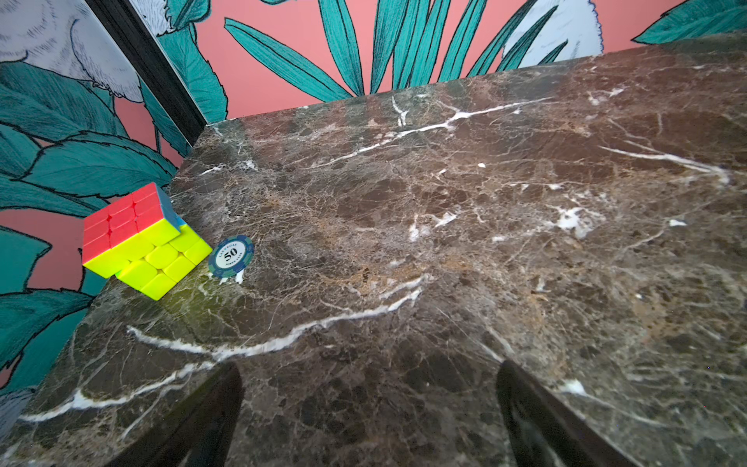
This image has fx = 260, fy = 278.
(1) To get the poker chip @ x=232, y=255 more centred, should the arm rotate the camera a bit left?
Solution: Yes
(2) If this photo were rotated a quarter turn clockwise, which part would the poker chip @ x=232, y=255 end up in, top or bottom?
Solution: Top
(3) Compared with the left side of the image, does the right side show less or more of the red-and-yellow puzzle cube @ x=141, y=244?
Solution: Less
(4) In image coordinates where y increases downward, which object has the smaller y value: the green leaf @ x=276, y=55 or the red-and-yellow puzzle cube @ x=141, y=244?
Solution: The green leaf
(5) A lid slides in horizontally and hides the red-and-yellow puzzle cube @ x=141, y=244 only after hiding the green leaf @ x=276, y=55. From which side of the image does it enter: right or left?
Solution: Right
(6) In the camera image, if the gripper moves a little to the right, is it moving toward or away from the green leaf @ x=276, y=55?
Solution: Away from
